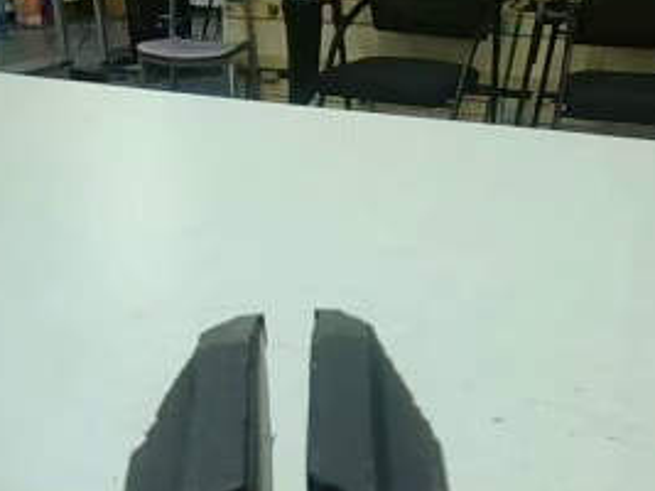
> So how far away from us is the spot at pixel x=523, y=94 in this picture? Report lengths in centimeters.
Roughly 306.8 centimeters from the viewpoint.
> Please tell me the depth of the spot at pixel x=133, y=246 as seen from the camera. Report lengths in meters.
Somewhere near 0.393 meters.
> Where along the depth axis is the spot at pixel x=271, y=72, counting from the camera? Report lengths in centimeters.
334.5 centimeters.
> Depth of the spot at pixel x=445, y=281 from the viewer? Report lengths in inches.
That's 14.5 inches.
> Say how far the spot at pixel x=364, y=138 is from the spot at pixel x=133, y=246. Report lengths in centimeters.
approx 25.1 centimeters
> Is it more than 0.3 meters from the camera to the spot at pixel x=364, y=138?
Yes.
